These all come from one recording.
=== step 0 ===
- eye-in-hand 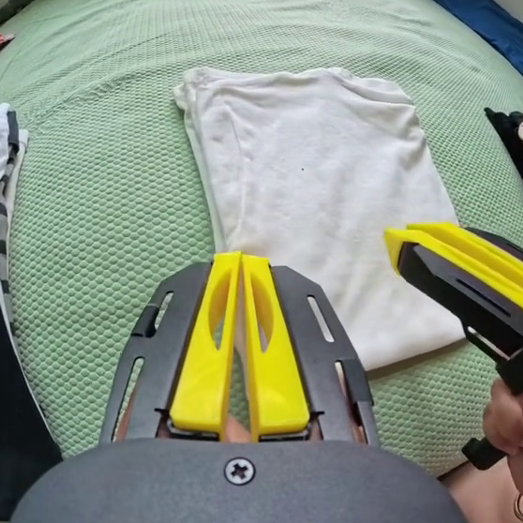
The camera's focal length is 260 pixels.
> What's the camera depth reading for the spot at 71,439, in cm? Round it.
15 cm
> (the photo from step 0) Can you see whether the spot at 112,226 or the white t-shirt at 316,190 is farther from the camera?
the white t-shirt at 316,190
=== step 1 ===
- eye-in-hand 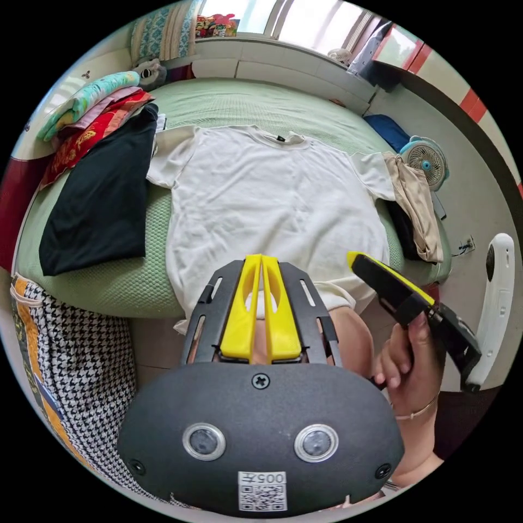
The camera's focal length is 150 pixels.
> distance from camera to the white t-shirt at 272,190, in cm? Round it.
29 cm
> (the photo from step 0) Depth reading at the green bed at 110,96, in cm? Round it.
25 cm
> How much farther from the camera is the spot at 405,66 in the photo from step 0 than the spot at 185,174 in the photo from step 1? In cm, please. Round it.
7 cm
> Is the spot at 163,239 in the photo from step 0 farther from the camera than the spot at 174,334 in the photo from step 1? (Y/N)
N
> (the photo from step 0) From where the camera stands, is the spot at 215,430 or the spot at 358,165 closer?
the spot at 215,430
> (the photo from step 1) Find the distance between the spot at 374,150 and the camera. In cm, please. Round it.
52 cm
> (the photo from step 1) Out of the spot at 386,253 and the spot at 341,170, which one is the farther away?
the spot at 341,170
